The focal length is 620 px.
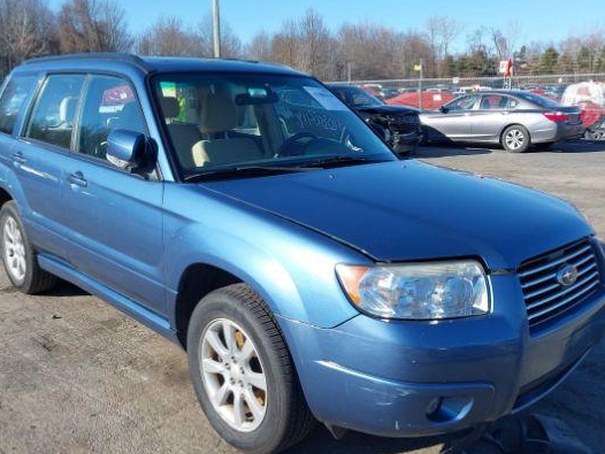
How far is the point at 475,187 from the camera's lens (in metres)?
3.30

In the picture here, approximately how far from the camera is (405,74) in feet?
198

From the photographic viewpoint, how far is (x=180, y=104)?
3566 mm

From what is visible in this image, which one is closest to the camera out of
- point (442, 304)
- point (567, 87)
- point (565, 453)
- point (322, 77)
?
point (442, 304)

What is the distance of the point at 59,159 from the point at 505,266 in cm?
296

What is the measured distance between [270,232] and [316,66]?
147 ft

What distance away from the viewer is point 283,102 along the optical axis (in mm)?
4027

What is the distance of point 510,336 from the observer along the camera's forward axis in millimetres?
2357

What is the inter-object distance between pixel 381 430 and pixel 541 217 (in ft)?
4.12

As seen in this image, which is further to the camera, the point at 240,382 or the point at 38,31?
the point at 38,31

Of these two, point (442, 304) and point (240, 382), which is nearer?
point (442, 304)

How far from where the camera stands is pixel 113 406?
332 cm

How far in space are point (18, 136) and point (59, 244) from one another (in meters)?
1.08

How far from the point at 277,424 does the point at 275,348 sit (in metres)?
0.35

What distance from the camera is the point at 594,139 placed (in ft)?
55.7

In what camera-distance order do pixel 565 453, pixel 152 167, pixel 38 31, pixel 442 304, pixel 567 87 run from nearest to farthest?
pixel 442 304, pixel 565 453, pixel 152 167, pixel 567 87, pixel 38 31

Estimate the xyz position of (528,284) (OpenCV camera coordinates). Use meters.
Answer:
(0.92, 0.23, 2.51)

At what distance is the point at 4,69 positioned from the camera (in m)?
55.2

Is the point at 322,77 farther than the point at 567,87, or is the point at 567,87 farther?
the point at 322,77

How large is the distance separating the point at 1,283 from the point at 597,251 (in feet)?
15.3

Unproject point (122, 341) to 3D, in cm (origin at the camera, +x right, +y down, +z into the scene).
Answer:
(-121, 77, 413)

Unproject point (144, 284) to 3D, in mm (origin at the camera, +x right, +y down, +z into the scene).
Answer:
(-859, 312, 3344)

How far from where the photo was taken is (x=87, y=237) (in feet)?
12.4
